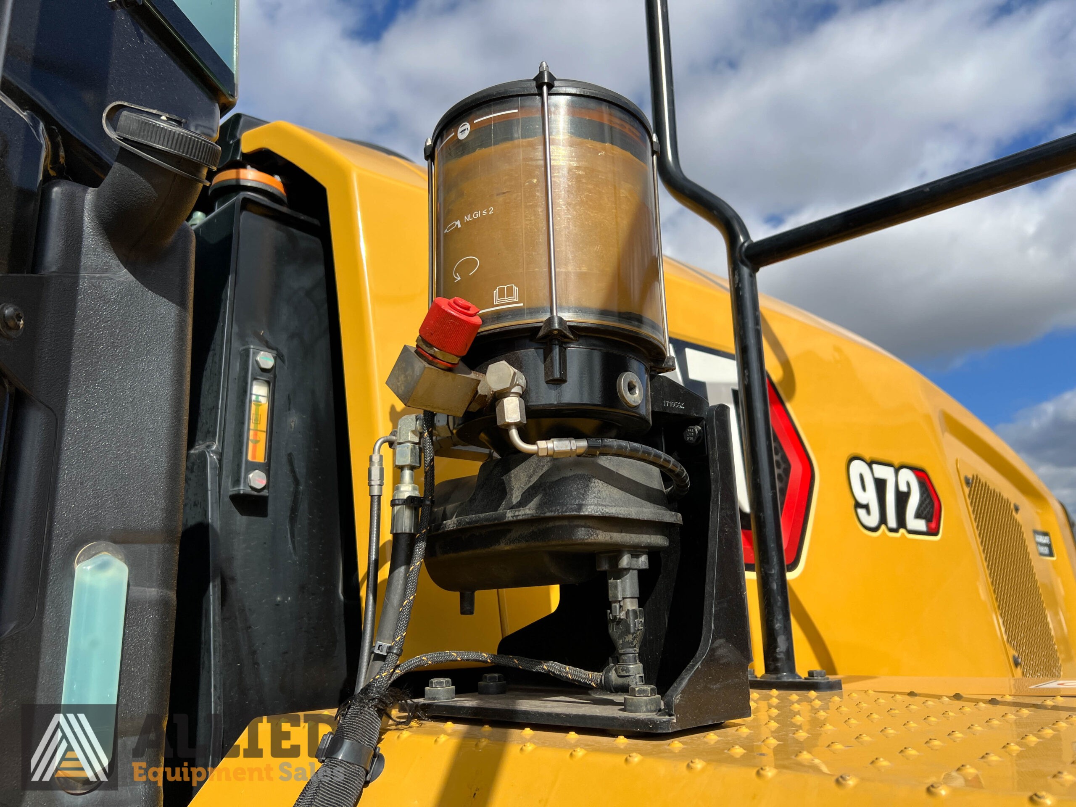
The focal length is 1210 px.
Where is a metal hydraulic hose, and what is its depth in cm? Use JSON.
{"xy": [373, 557], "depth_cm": 95.5}
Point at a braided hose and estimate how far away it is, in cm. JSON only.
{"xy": [644, 457], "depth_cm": 90.0}
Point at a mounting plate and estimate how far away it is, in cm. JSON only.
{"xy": [551, 710], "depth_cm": 84.4}
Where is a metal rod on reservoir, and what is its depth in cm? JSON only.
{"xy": [548, 178], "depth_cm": 92.8}
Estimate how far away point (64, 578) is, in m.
0.73
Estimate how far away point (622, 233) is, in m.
0.95
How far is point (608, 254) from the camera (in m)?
0.94
